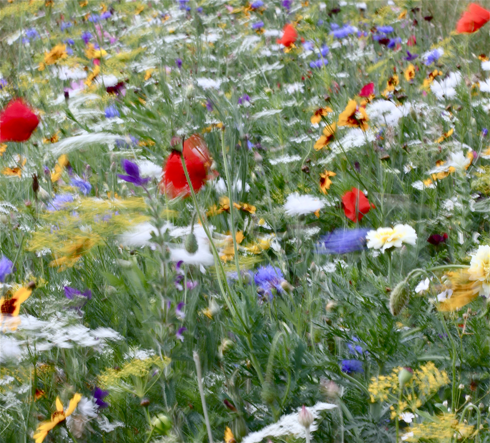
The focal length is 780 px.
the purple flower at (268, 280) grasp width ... 0.028 metres
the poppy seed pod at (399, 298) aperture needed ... 0.012 metres
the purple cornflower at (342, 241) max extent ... 0.047 metres
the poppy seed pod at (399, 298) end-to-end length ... 0.023 metres
